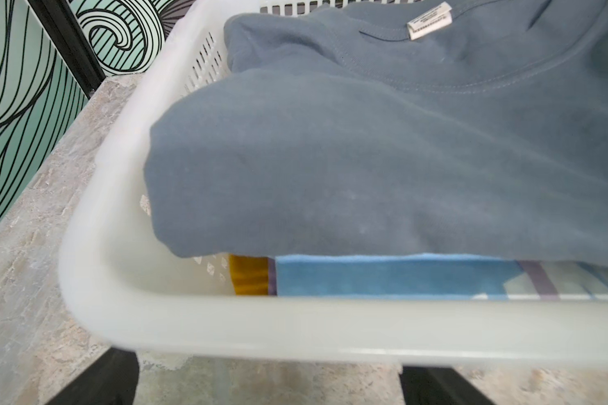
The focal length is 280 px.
Input: How far in the gripper's pointing direction does the dark grey tee at [389, 142] lie beyond the fingertips?
1. 45mm
2. 96mm
Output: 1
Input: How far in the gripper's pointing direction does the collar tag at [430, 21] lie beyond the fingertips?
1. 289mm
2. 88mm
3. 160mm
4. 524mm
Output: 3
Input: From the jaws, how far left or right is the dark grey tee at [389, 142]?
1. 48mm to the right
2. 48mm to the left
Output: 1
Input: Work out how far left or right the collar tag at [430, 21] is from the claw.
1. 112mm to the right
2. 112mm to the left
Output: 1
